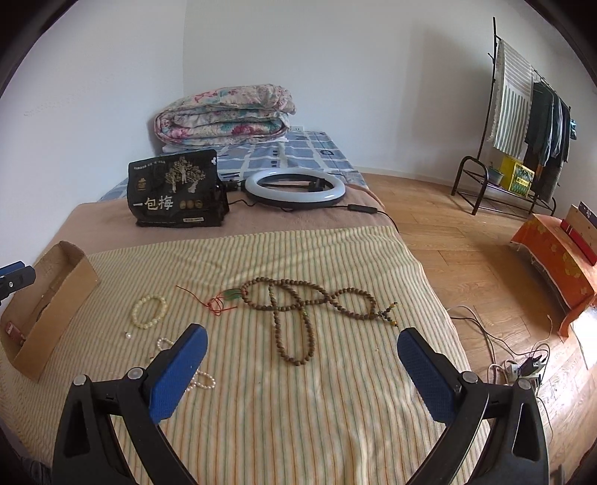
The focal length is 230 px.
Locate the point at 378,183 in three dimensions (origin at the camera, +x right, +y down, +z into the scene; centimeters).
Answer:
(56.6, -55.3, 154.6)

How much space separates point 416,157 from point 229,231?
1767 mm

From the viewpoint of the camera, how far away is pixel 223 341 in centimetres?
25.3

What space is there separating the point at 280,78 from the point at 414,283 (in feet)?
5.055

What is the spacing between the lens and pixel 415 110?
1321 mm

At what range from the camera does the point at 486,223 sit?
1237 millimetres

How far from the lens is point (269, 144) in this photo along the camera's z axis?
3.431 feet

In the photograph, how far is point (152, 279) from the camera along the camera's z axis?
0.319 metres

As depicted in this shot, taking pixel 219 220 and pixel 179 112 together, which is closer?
pixel 219 220

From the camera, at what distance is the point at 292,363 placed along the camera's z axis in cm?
23.8

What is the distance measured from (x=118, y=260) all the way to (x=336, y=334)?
16.47 inches

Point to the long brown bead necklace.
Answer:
(299, 310)

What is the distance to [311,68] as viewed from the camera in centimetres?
114.6

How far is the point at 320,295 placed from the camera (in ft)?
1.031

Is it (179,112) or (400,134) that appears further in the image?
(400,134)

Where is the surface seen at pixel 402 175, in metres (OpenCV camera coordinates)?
(0.844, -0.693, 1.690)

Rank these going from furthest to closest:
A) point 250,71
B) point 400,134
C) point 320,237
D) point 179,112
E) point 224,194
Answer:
1. point 400,134
2. point 250,71
3. point 179,112
4. point 224,194
5. point 320,237

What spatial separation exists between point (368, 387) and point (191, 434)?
0.644ft
